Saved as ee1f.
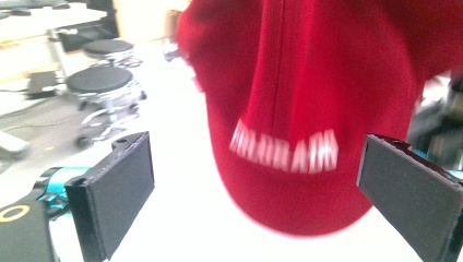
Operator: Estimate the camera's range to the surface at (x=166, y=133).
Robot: approx. 50.5 cm
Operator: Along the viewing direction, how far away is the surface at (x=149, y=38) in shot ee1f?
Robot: approx. 238.4 cm
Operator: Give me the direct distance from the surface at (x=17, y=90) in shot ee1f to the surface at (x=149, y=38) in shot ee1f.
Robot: approx. 117.4 cm
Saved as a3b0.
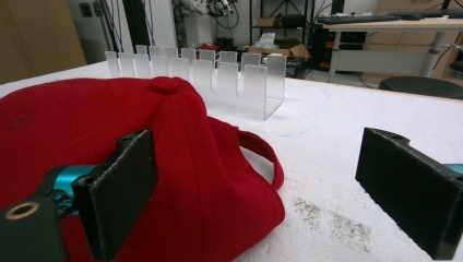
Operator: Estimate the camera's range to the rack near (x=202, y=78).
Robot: approx. 31.2 cm
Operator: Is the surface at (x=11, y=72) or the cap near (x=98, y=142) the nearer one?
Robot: the cap near (x=98, y=142)
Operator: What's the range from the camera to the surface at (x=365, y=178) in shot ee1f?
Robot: approx. 9.5 cm
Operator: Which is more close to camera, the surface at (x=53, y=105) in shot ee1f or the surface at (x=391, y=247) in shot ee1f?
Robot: the surface at (x=391, y=247) in shot ee1f
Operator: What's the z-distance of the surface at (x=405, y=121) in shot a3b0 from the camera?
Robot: approx. 27.6 cm
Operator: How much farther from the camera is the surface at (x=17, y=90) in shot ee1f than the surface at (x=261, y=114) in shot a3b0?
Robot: 144.1 cm
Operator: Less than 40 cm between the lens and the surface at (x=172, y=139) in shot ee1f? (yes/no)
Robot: no
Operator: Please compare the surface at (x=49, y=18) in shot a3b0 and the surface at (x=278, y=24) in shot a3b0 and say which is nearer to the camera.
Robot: the surface at (x=49, y=18) in shot a3b0
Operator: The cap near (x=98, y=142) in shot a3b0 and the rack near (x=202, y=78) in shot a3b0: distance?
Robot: approx. 23.1 cm
